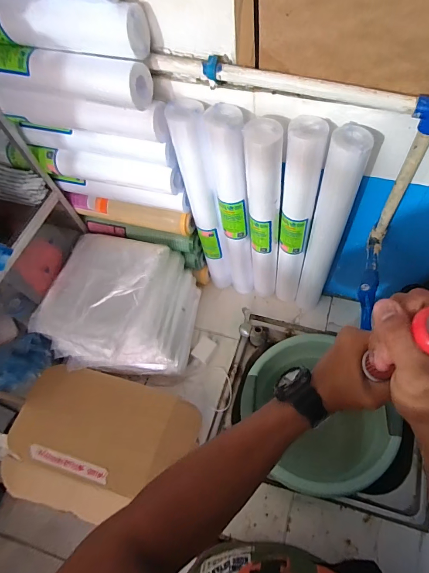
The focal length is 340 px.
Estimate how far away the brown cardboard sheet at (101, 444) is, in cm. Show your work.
Edges: (31, 388), (198, 444)
Real size ≈ 36.5 cm
Size in the image = √((198 - 31)² + (444 - 388)²) = 176 px
Distance = focal length × real size / size in the image = 340 × 36.5 / 176 = 70.5 cm
